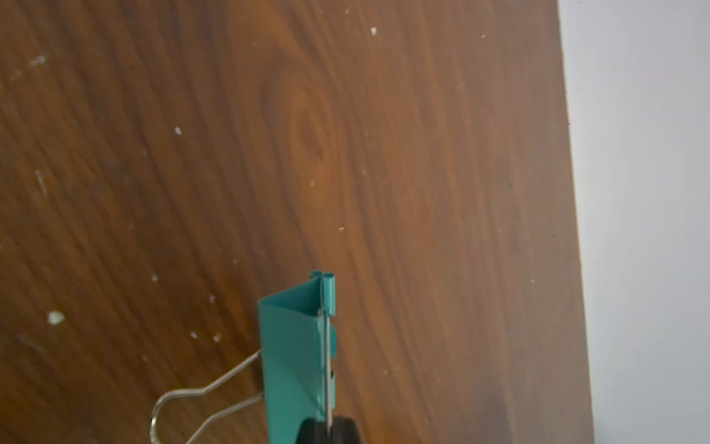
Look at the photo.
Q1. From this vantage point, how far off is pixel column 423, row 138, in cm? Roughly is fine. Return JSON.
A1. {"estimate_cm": 22}

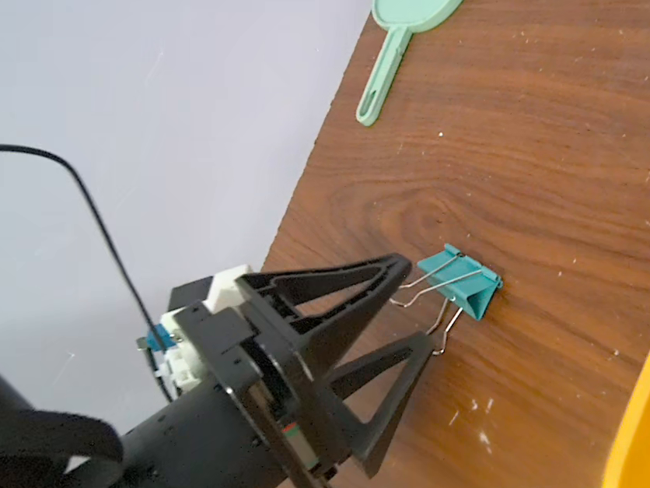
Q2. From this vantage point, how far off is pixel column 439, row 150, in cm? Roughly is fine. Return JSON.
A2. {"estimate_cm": 38}

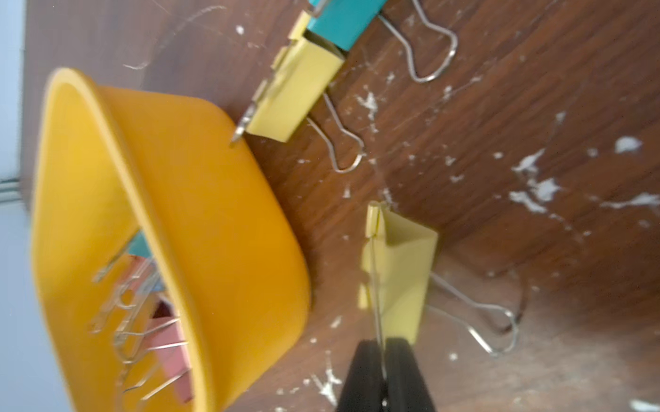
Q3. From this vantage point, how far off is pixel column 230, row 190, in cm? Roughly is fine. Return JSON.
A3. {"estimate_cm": 15}

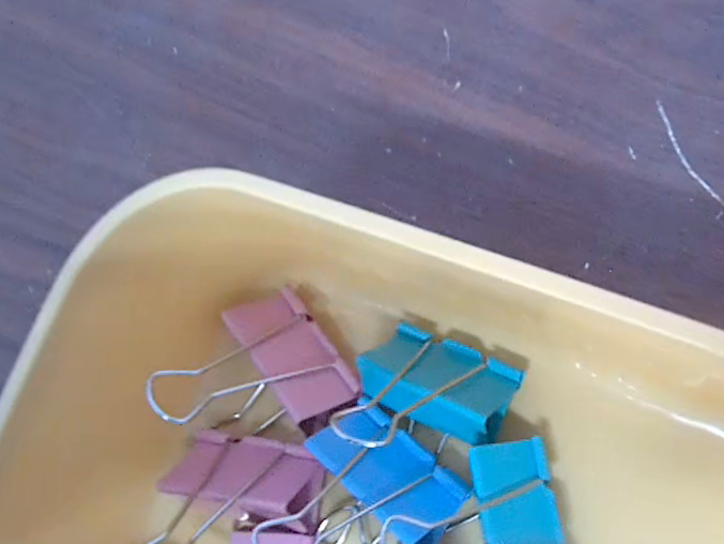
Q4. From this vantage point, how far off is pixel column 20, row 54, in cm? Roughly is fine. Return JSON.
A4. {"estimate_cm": 42}

